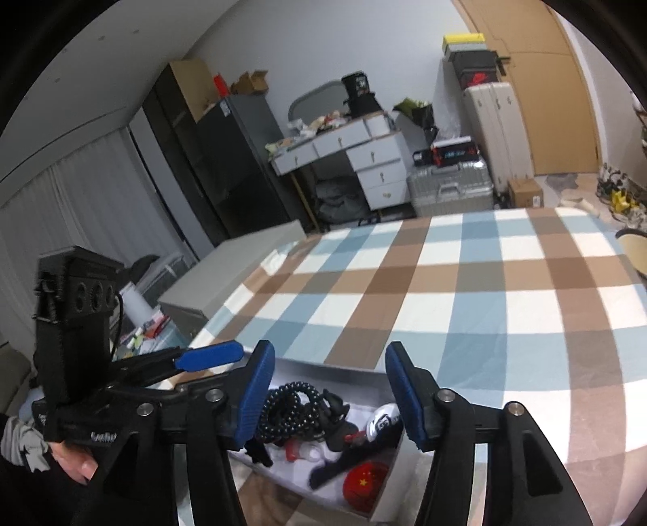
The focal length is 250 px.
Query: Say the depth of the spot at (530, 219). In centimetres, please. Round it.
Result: The spot at (530, 219) is at a depth of 31 cm.
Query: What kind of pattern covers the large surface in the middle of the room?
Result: It is covered with a plaid pattern of brown, blue and white checks.
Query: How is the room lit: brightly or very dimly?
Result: Brightly lit
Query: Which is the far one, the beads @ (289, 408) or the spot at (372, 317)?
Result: Of the beads @ (289, 408) and the spot at (372, 317), the one farther from the camera is the spot at (372, 317).
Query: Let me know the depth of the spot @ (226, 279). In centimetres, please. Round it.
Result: The depth at the spot @ (226, 279) is 51 cm.
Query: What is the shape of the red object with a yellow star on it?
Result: Round
